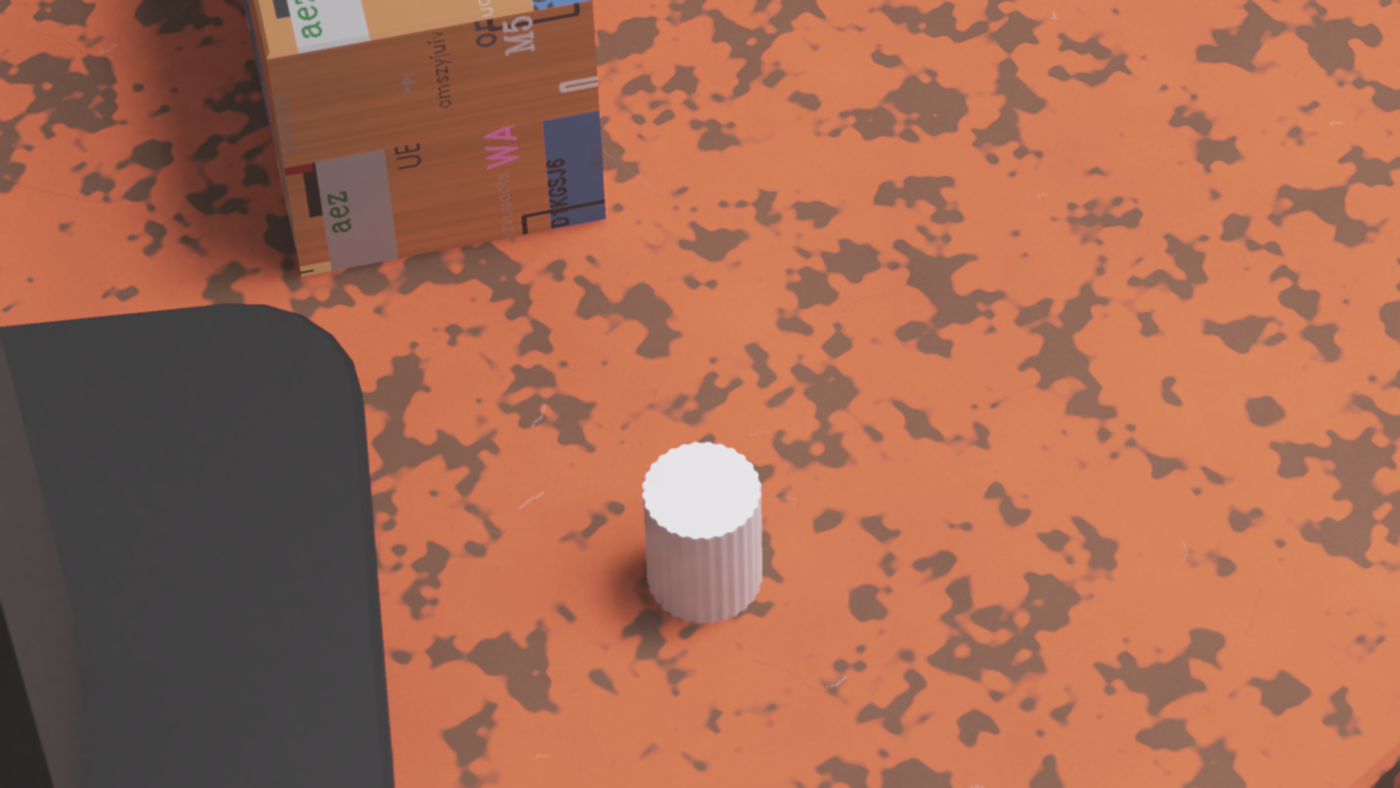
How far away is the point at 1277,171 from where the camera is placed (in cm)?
82.1

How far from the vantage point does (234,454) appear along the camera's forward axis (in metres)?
0.77

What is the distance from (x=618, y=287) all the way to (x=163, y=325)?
0.09 meters

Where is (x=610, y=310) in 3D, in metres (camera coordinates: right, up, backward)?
(-0.018, 0.017, -0.803)

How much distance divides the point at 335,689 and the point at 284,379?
72 millimetres

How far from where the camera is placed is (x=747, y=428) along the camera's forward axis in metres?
0.79

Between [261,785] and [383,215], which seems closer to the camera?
[261,785]

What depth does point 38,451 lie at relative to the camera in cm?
77.3

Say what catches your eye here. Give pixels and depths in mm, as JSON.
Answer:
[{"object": "cap", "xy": [703, 532], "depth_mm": 736}]

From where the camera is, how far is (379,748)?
0.73 meters

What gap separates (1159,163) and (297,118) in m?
0.18

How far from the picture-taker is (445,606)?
2.498ft

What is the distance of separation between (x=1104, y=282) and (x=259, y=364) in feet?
0.55

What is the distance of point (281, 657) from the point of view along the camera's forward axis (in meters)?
0.74

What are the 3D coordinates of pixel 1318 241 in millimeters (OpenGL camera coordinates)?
(124, 31, -809)

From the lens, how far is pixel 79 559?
0.76 m

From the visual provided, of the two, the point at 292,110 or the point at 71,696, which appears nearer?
the point at 71,696
